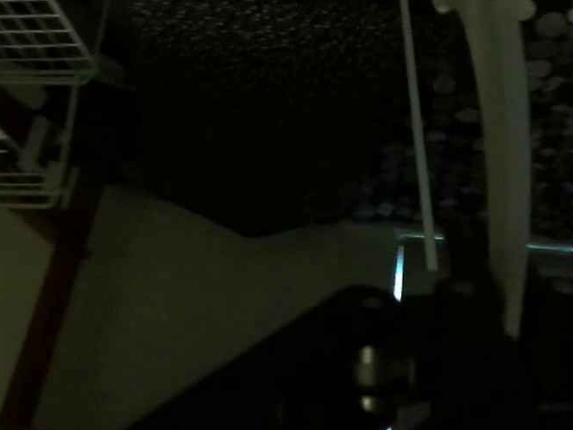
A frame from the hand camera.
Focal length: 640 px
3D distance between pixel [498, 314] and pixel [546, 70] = 37 inches
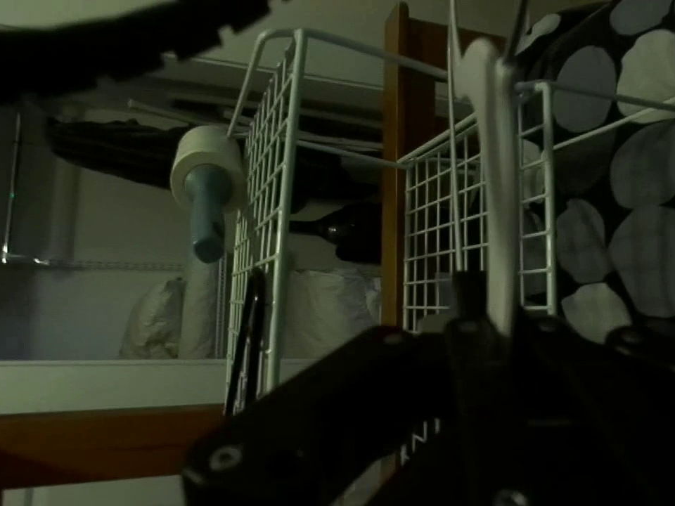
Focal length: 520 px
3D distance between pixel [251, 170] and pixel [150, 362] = 44 inches
